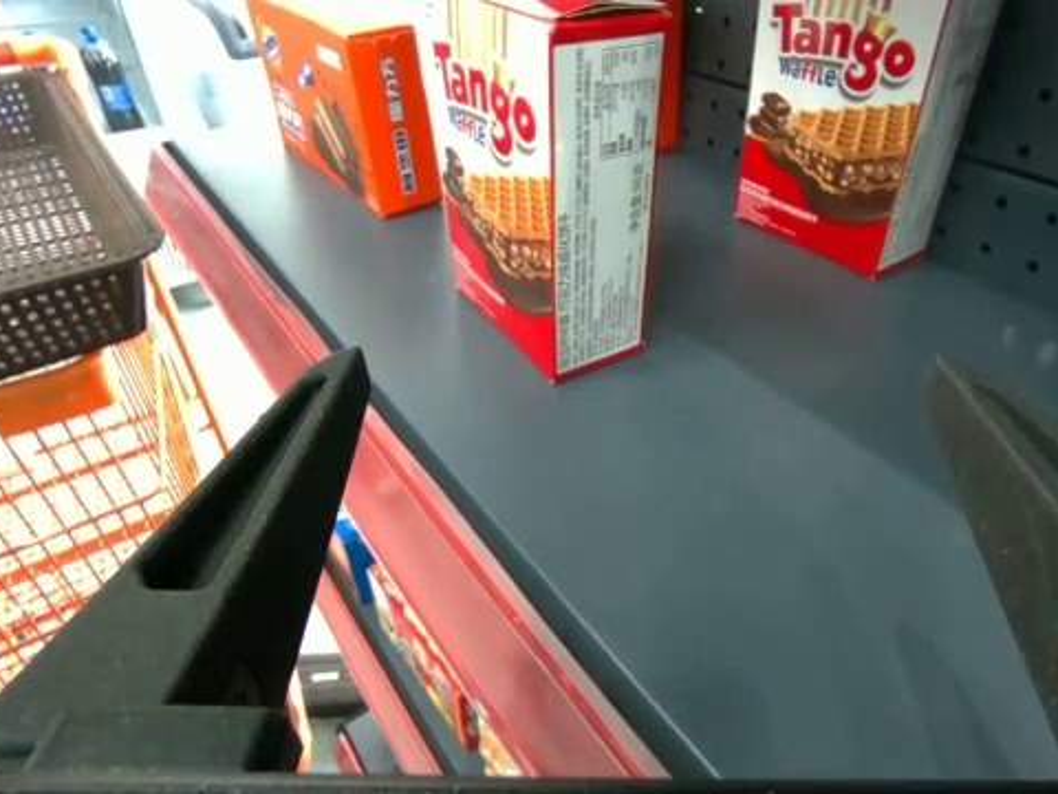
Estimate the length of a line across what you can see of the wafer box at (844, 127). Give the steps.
Physical span ≈ 9.7 cm
Edges: (745, 115), (955, 141)
Span in the image = √((955 - 745)² + (141 - 115)²) = 212 px
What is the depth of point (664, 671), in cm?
19.7
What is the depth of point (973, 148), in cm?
32.8
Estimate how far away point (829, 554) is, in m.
0.225
